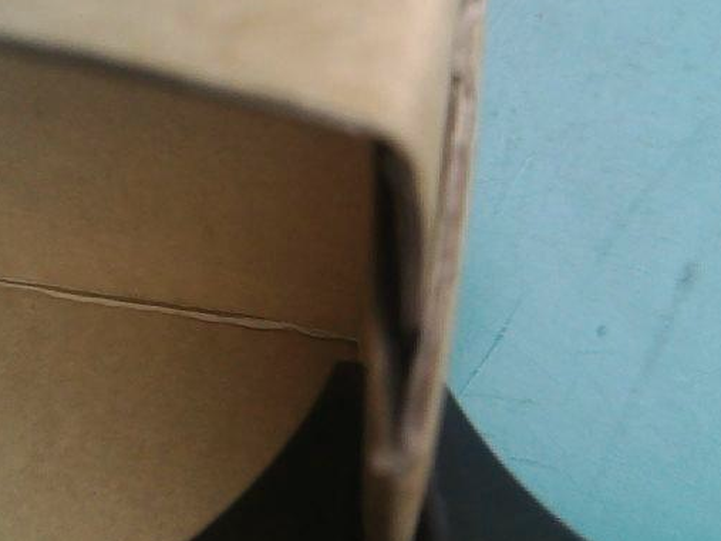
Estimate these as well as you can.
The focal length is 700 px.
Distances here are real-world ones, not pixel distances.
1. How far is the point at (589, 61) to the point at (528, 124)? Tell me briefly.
Somewhere around 3.2 centimetres.
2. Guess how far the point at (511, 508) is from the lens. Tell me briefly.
7.8 centimetres or so.
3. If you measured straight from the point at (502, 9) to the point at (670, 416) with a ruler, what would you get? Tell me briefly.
Roughly 16.1 centimetres in a straight line.
